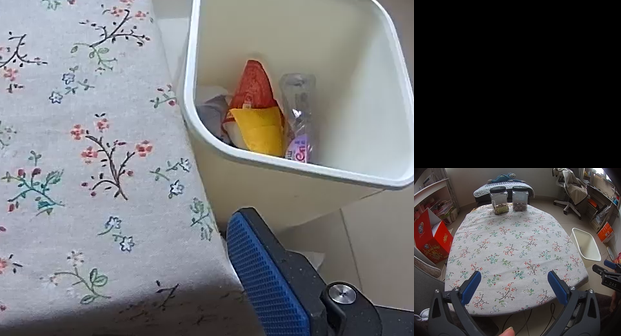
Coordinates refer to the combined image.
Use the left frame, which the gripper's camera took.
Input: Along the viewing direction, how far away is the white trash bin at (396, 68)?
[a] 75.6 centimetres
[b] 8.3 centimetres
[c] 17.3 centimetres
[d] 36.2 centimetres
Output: [d]
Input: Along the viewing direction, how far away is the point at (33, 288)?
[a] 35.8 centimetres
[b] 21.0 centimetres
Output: [b]
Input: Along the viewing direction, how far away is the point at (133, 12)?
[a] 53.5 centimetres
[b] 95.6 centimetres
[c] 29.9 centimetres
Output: [c]
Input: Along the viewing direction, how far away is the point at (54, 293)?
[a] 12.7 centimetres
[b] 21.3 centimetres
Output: [b]
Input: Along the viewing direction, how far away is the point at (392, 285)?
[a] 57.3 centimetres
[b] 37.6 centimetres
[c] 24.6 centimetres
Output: [a]
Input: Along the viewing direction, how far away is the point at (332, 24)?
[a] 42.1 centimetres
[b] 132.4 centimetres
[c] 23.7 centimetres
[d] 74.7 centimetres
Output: [a]
